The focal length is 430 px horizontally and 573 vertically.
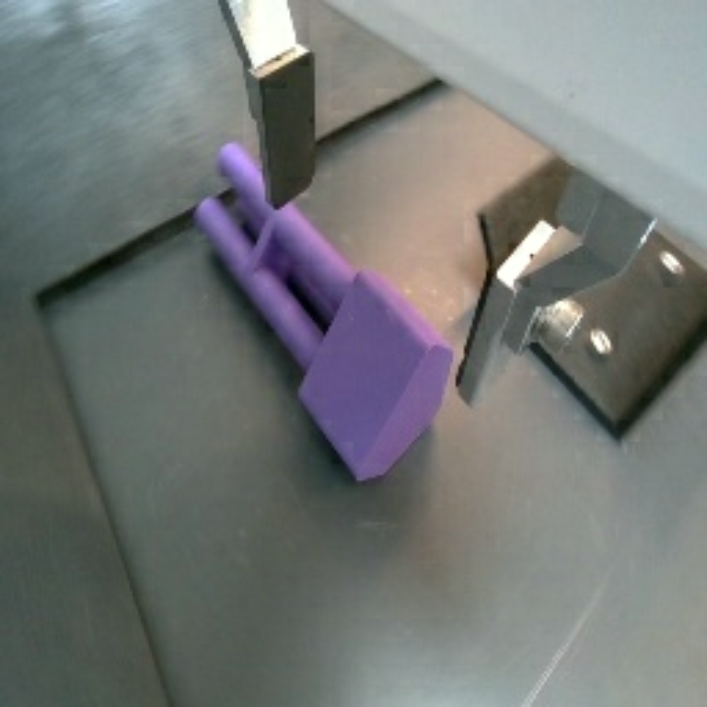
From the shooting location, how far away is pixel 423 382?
0.173 metres

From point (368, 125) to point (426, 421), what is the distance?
0.643 ft

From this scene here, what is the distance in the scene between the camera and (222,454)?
19.9 cm

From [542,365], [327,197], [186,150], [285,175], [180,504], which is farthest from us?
[327,197]

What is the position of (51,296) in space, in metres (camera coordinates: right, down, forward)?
(-0.159, -0.024, 0.232)

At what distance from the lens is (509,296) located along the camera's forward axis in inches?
4.04

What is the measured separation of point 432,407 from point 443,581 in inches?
2.19

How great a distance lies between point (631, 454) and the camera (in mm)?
208

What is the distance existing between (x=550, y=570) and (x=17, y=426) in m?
0.222

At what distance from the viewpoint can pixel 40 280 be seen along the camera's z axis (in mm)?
224

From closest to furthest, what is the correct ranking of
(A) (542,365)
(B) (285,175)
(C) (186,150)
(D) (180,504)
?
(B) (285,175)
(D) (180,504)
(A) (542,365)
(C) (186,150)

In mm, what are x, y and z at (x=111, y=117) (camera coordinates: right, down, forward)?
(-128, -99, 236)

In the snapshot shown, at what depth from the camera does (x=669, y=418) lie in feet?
0.716

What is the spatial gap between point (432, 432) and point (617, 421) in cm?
9.0

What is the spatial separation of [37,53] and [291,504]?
0.704 feet

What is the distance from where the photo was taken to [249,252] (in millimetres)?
223

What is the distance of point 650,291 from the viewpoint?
9.75 inches

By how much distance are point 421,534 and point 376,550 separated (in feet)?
0.066

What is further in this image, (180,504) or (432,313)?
(432,313)

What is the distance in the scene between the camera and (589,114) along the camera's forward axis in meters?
0.061

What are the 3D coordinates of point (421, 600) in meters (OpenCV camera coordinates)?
(0.031, 0.074, 0.174)

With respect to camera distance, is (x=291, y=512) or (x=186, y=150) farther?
(x=186, y=150)

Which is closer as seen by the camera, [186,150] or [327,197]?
[186,150]
